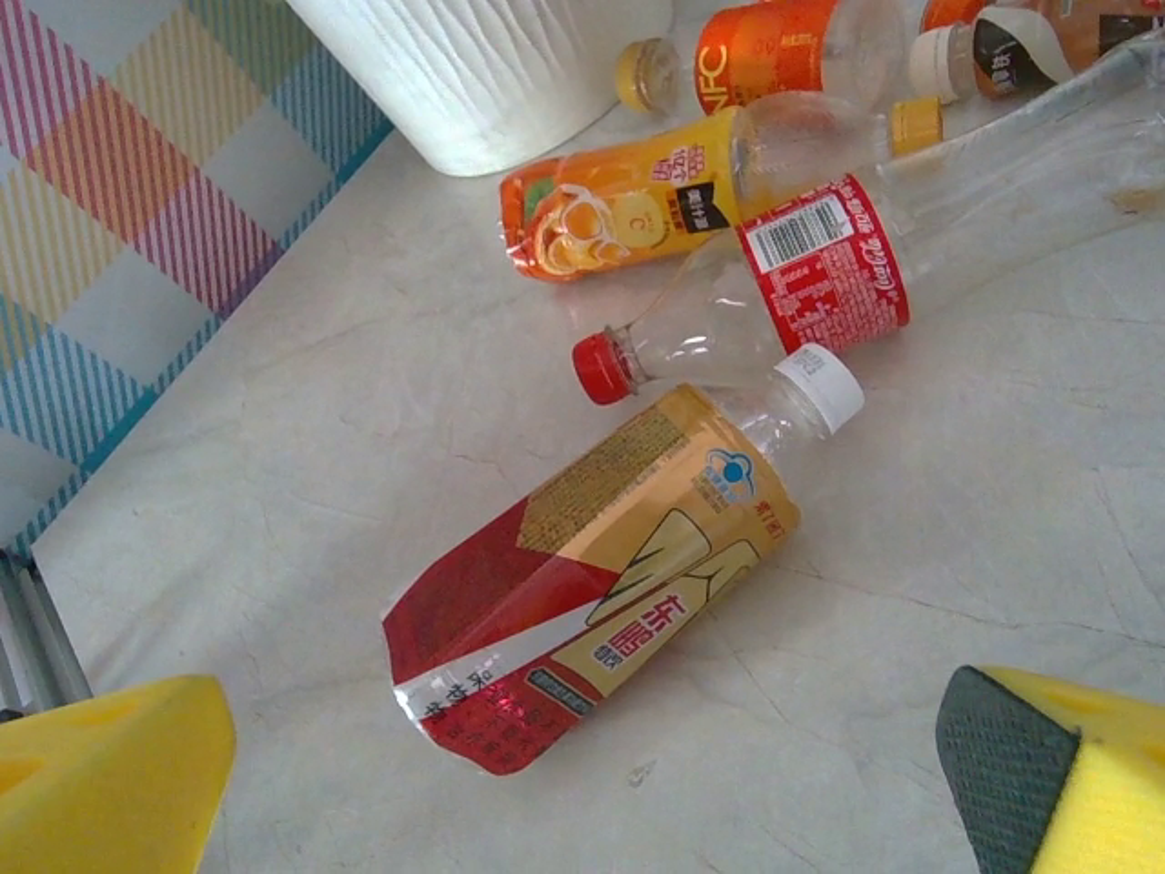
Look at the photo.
- From the camera's view, which of the two is not the leftmost: the white cap at x=810, y=368 or the red cap at x=601, y=368?
= the white cap
- When passing the white cap at x=810, y=368 over to the red cap at x=601, y=368, does the object travel leftward in the photo?
= yes
- If you scatter-plot the objects' pixel coordinates on matplotlib's default y-up axes without inverting them, which of the squashed orange-yellow bottle at x=625, y=204 or the red cap at x=601, y=368 is plotted lower?
= the squashed orange-yellow bottle
